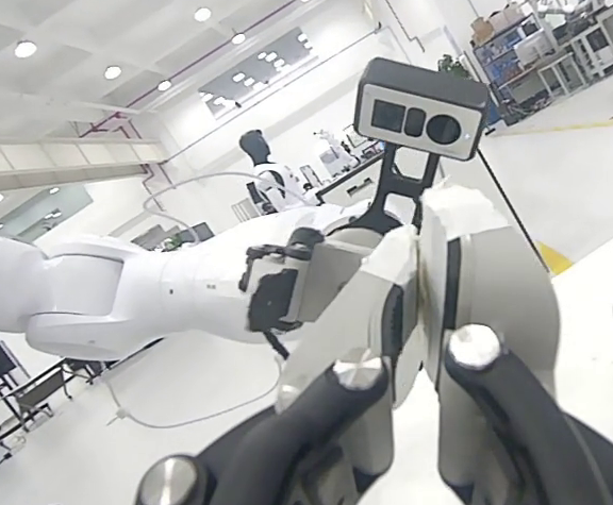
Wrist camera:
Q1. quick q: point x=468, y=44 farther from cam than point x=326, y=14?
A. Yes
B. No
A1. B.

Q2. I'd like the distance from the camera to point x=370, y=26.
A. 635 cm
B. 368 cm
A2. A.

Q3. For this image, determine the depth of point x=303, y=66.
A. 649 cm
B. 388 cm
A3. A.

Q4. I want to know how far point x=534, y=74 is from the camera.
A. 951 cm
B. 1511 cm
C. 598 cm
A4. C.

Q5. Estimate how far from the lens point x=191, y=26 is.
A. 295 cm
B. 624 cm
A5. B.

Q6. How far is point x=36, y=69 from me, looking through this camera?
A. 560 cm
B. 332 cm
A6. A.

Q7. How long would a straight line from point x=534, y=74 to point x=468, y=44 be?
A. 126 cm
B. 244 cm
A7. A.

